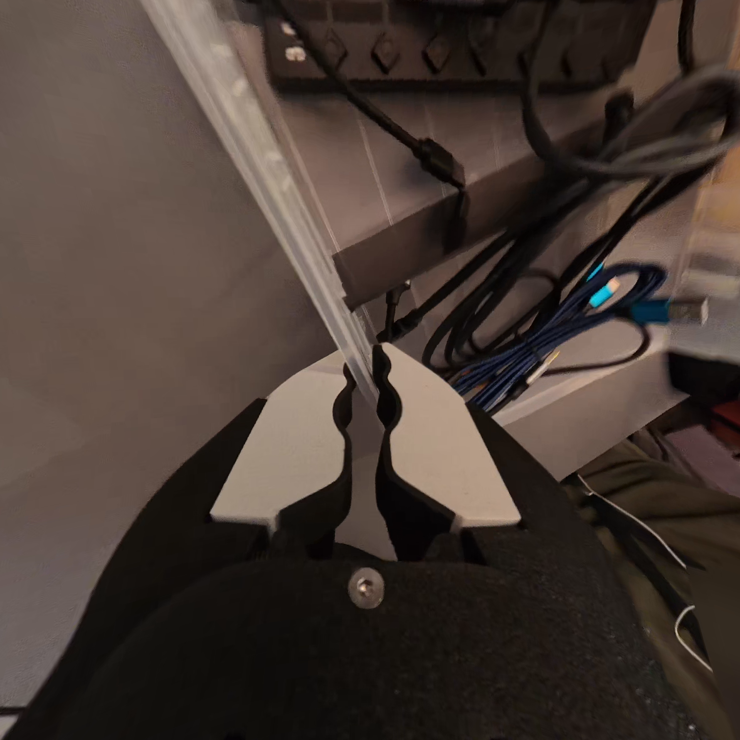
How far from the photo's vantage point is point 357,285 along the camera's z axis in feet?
0.483

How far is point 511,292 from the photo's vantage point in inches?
8.46

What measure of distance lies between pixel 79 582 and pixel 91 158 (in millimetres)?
333

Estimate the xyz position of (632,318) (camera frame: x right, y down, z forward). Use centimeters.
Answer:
(18.1, -3.6, 21.4)

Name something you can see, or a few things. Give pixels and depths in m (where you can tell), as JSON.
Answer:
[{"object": "clear plastic bin wall", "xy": [256, 140]}, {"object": "cyan connector", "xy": [600, 296], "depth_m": 0.214}, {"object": "black USB plug", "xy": [436, 158], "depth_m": 0.147}, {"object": "black USB hub", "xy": [400, 52], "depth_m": 0.127}, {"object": "blue USB plug", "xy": [665, 312], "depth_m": 0.194}, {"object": "grey divider", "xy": [400, 244], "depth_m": 0.154}]

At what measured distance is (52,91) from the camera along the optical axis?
0.123 m

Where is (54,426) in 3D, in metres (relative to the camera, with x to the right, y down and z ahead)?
(-0.196, 0.035, 0.193)

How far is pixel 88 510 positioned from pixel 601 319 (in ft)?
1.309

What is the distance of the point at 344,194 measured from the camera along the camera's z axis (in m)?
0.167

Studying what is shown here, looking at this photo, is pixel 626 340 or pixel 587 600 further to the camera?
pixel 626 340

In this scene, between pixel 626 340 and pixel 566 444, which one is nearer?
pixel 626 340

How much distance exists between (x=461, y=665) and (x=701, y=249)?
294 millimetres

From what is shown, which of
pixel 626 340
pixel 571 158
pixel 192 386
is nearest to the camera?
pixel 571 158

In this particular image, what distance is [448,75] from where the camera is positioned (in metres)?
0.134

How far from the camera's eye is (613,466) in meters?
0.459

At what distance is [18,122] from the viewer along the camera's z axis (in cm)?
12.5

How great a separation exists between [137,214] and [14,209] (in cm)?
4.7

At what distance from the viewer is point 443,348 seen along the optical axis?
0.222 m
